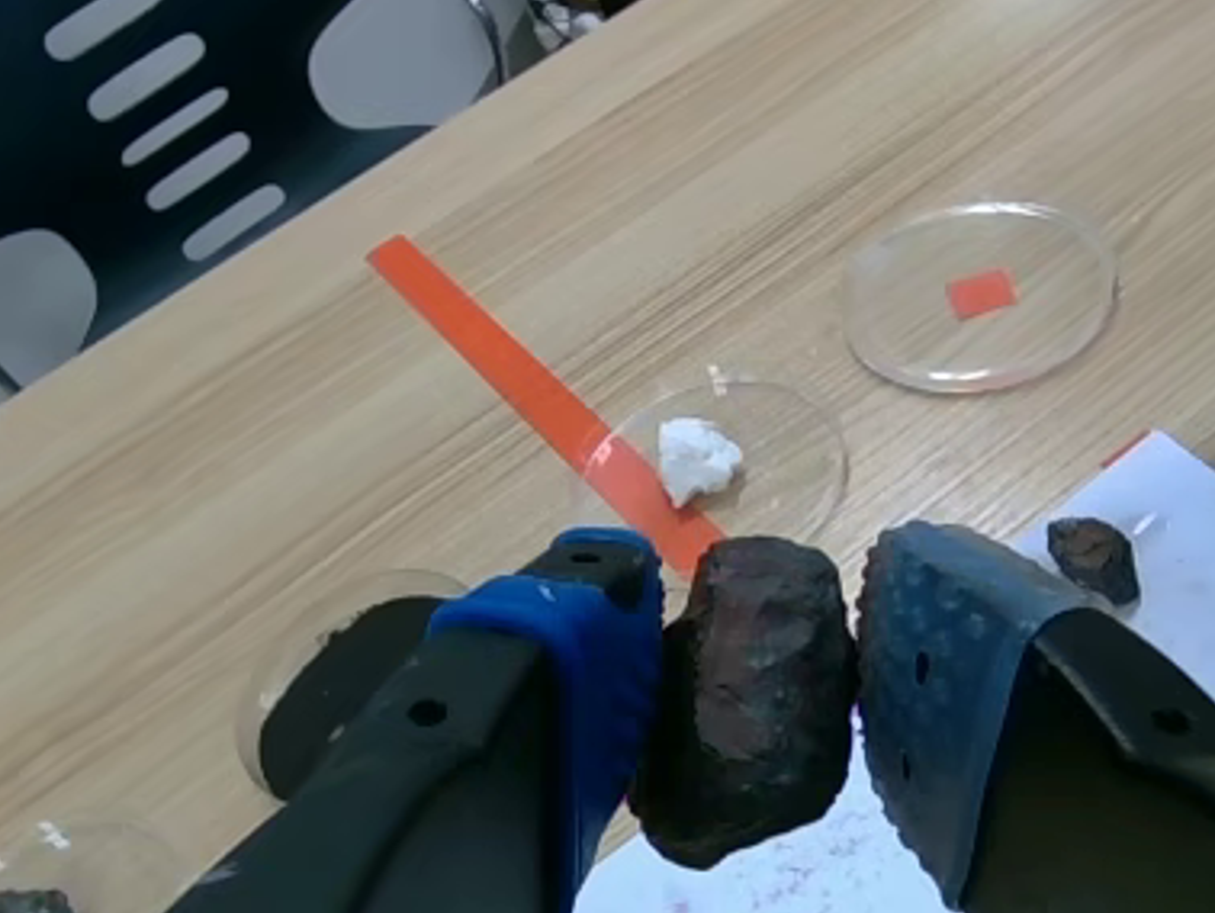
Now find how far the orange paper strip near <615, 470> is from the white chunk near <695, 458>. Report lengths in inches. 1.5
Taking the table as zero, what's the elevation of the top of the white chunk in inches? 0.6
